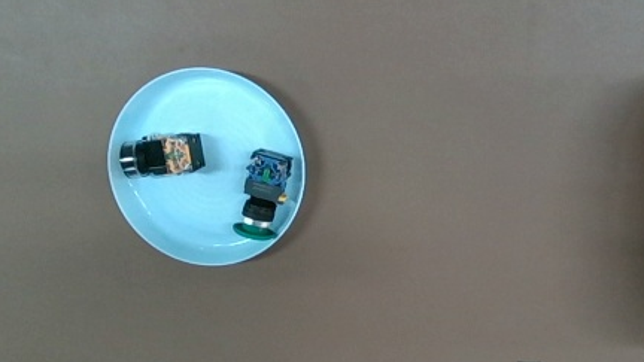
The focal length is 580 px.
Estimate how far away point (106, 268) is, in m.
0.572
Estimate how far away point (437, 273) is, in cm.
54.9
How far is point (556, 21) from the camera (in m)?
0.504
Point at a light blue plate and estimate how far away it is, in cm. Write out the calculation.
Pixel: (187, 212)
Edge pixels: (108, 166), (304, 166)
Span in pixels = 304 - 108 = 196 px
Physical span ≈ 18.5 cm
Depth = focal length × physical span / span in pixels = 580 × 18.5 / 196 = 54.7 cm
